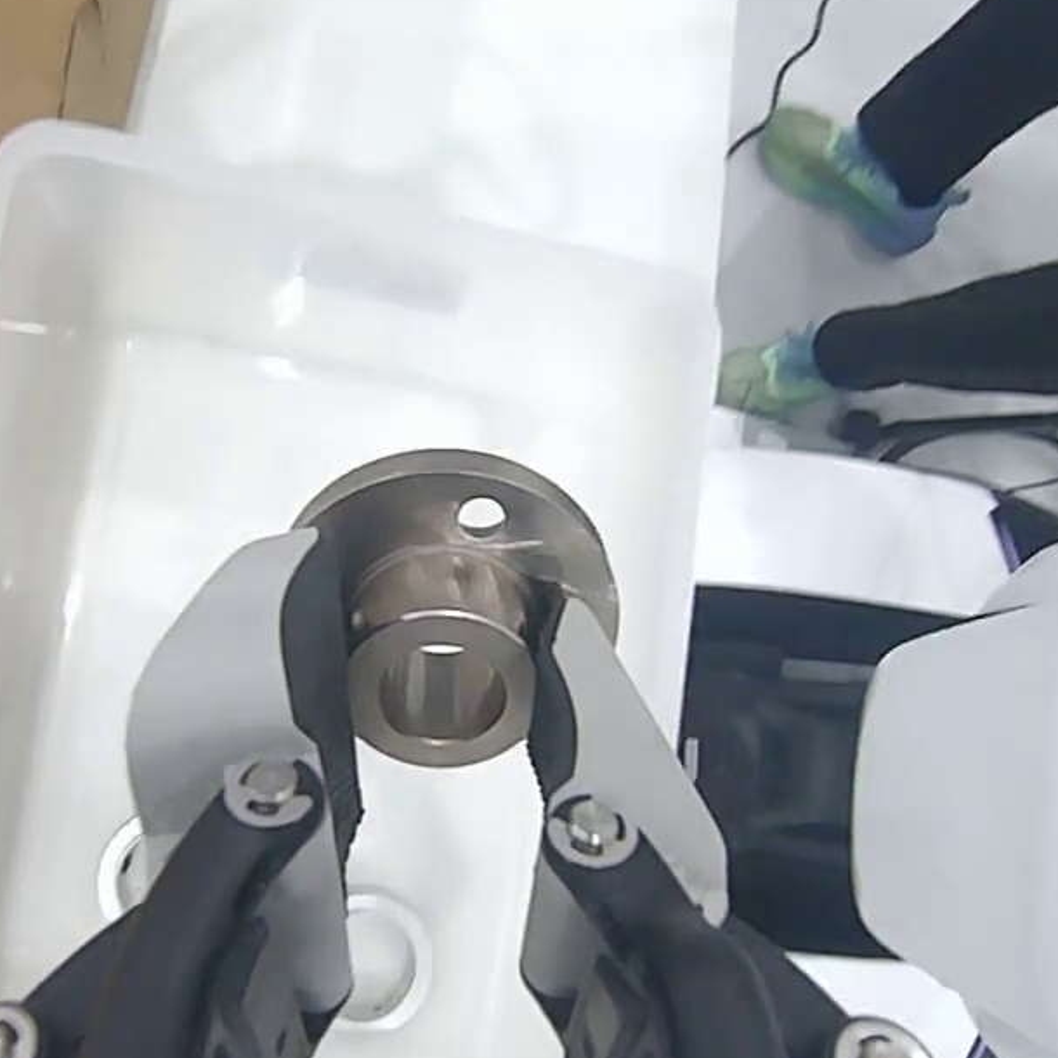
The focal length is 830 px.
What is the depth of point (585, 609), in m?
0.123
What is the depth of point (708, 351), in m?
0.232
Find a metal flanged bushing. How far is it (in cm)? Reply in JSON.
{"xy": [455, 552], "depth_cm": 12.4}
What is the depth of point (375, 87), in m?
0.325
